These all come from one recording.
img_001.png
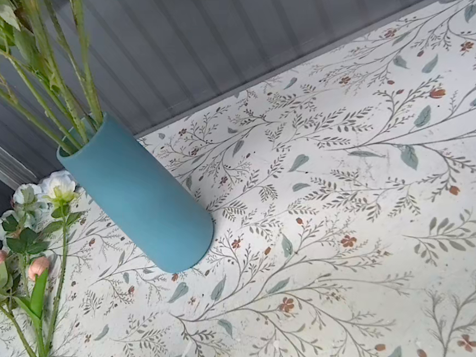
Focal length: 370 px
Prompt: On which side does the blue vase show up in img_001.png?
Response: Left.

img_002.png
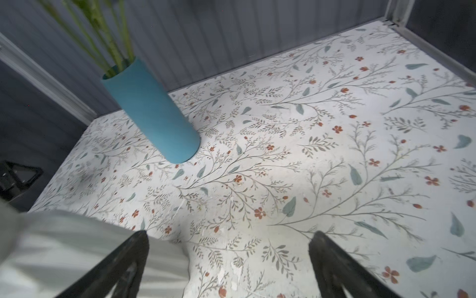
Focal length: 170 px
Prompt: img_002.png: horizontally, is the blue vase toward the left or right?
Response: Left.

